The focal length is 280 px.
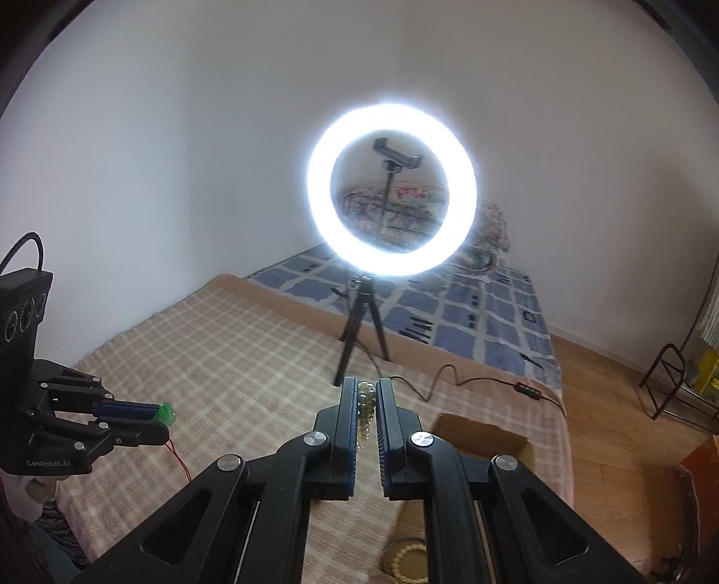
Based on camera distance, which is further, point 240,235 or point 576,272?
point 576,272

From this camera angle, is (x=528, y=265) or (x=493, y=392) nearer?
(x=493, y=392)

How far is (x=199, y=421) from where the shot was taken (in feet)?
1.195

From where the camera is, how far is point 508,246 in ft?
3.294

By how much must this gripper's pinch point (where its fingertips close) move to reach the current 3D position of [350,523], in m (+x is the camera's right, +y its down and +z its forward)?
(-0.015, 0.230, 0.147)

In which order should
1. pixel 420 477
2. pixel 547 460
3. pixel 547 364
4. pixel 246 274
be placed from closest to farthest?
pixel 420 477 → pixel 547 460 → pixel 547 364 → pixel 246 274

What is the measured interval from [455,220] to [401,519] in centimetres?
39.9

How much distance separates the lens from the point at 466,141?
49.39 inches

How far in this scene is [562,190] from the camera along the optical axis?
43.94 inches

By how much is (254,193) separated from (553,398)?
1.000m

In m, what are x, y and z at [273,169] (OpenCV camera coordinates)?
(-0.285, -0.465, 0.784)

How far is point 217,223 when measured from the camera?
673 mm

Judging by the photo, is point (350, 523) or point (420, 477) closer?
point (420, 477)

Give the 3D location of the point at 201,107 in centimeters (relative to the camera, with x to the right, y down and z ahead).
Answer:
(-38.7, -49.7, 44.8)

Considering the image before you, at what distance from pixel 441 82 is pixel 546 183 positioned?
0.835 metres

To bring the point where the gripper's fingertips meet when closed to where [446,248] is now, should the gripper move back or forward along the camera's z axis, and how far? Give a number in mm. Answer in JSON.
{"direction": "forward", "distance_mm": 232}

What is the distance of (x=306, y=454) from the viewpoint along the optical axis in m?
0.073

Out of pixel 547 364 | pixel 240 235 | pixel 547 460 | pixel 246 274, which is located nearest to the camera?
pixel 547 460

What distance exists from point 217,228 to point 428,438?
786 millimetres

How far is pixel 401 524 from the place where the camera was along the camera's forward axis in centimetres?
27.6

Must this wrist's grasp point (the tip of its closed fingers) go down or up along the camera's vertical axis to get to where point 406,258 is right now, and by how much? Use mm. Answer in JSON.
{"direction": "up", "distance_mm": 115}

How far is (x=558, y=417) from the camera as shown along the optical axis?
18.07 inches

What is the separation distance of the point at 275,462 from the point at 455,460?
5.2cm

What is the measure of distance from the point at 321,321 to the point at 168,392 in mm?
384

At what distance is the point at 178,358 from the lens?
0.464 metres

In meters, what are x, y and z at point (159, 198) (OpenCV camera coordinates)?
(-0.467, -0.263, 0.474)

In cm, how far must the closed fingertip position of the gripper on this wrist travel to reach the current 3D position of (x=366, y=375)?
40.5
